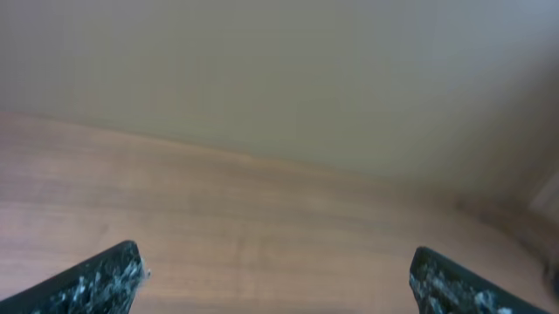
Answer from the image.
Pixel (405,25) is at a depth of 58.6 centimeters.
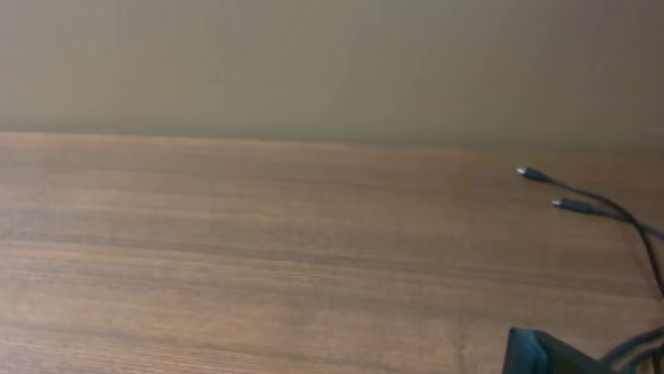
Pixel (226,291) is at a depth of 39.4 centimeters.
